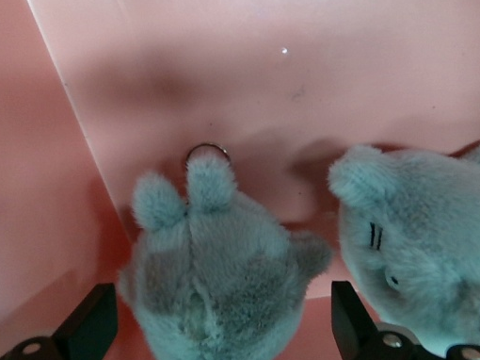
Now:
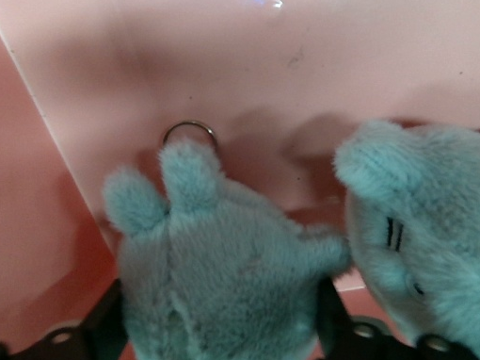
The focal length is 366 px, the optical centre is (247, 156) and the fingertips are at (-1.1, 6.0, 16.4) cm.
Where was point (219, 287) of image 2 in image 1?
[233, 274]
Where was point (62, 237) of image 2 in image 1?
[94, 233]
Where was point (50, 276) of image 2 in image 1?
[82, 266]
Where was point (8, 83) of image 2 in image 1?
[56, 104]
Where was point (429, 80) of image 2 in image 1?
[408, 112]
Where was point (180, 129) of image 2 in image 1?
[200, 149]
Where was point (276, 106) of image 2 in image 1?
[281, 132]
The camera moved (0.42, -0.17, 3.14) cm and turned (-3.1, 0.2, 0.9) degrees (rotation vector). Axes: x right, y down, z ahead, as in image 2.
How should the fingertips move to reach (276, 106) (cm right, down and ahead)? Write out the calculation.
In image 1: (281, 132)
Lens distortion: small
Corrected for the turn = (281, 132) rotated by (3.1, -0.2, -0.9) degrees = (279, 112)
Disparity in y = 112 − 106 = 6 px, too small to triangulate
Depth by eye ≈ 15.3 cm
Right of the camera = (x − centre x) × depth ÷ focal length = (276 − 247) × 15.3 ÷ 366 = 1.2 cm
Down from the camera = (y − centre y) × depth ÷ focal length = (106 − 156) × 15.3 ÷ 366 = -2.1 cm
Offset = (right, down, depth) − fingertips = (1.2, -2.1, 15.3) − (-1.1, 6.0, 16.4) = (2.3, -8.1, -1.1) cm
Between the fingers? no
